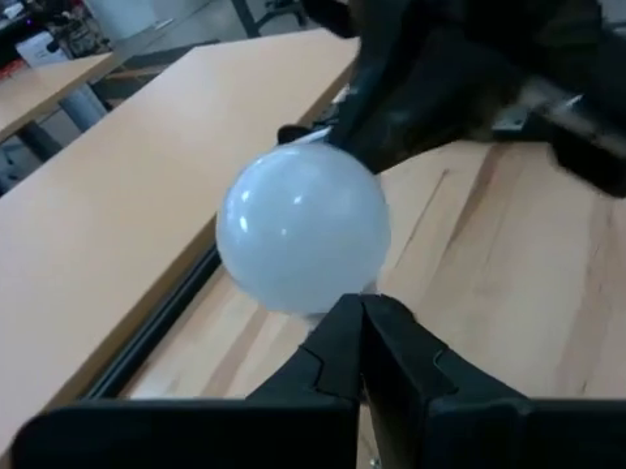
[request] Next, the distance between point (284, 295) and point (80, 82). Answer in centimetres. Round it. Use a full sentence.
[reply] A straight line from point (284, 295) to point (80, 82) would be 180 centimetres long.
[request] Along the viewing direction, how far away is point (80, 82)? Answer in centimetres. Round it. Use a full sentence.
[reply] From the viewpoint of this photo, point (80, 82) is 159 centimetres away.
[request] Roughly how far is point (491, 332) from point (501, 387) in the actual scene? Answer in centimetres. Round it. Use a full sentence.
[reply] The Euclidean distance from point (491, 332) to point (501, 387) measures 37 centimetres.
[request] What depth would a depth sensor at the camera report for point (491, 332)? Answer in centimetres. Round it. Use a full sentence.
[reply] The picture puts point (491, 332) at a depth of 39 centimetres.
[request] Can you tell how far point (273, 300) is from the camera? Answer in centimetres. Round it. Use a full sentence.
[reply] Along the camera's viewing axis, point (273, 300) is 13 centimetres out.
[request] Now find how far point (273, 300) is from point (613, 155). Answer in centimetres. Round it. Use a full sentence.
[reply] A straight line from point (613, 155) to point (273, 300) would be 15 centimetres long.
